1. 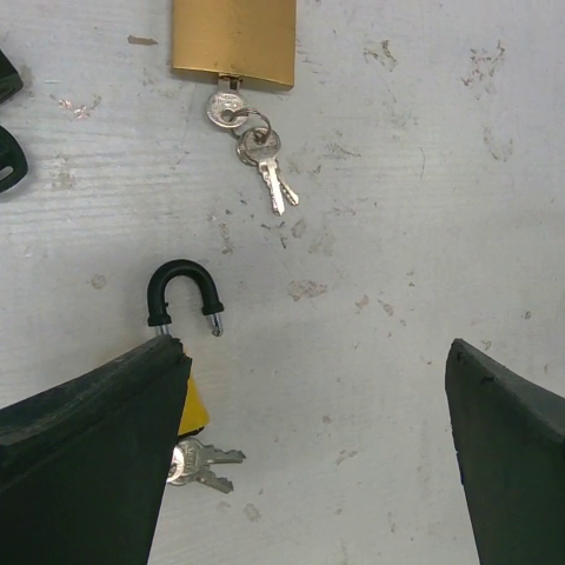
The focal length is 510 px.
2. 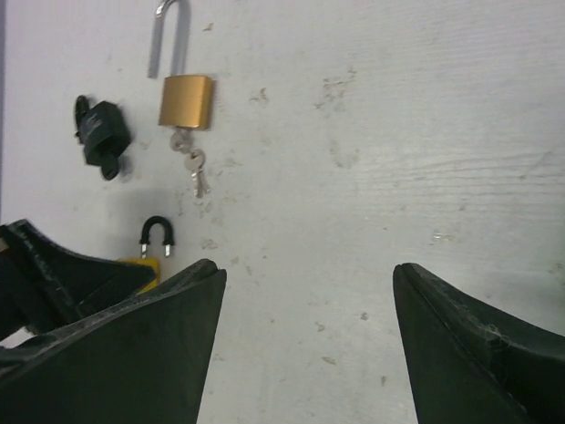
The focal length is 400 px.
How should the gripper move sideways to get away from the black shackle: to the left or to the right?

Right.

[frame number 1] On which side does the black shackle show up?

Left.

